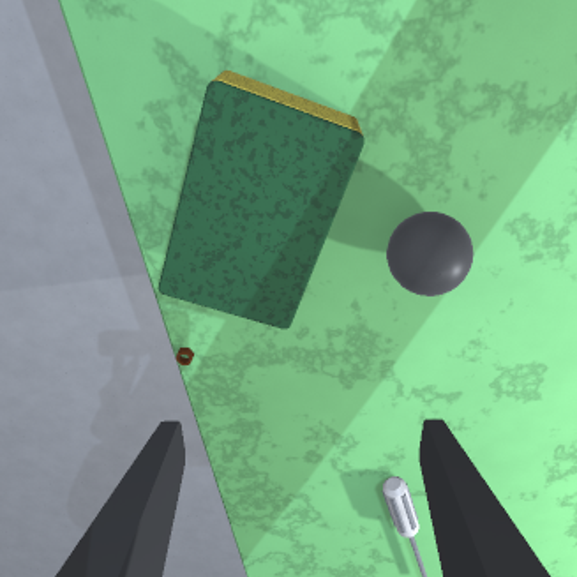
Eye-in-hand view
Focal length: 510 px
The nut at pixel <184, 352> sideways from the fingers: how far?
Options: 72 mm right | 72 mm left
72 mm left
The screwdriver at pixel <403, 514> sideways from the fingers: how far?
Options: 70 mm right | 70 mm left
70 mm right
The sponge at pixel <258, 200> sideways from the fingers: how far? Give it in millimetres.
19 mm left.
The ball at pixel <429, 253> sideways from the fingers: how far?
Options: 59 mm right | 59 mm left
59 mm right
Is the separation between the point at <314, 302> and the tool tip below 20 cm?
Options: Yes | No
Yes
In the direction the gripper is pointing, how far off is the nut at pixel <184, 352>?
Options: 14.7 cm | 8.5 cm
14.7 cm
